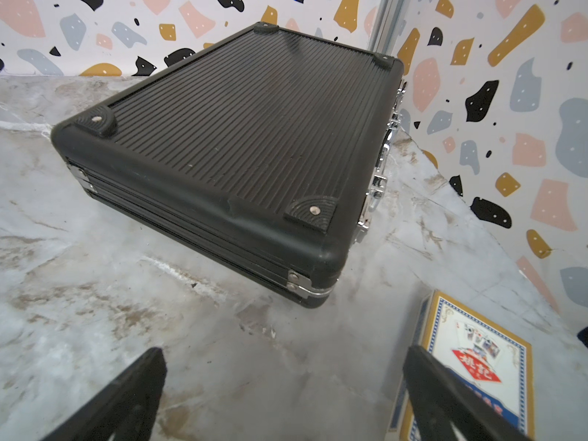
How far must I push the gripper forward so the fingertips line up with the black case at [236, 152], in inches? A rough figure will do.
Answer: About 4 inches.
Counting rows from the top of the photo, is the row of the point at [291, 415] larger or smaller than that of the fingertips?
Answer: Larger.
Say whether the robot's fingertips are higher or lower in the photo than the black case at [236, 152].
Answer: Lower.
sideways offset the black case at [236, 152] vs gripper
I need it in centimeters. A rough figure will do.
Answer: Left by 3 centimeters.
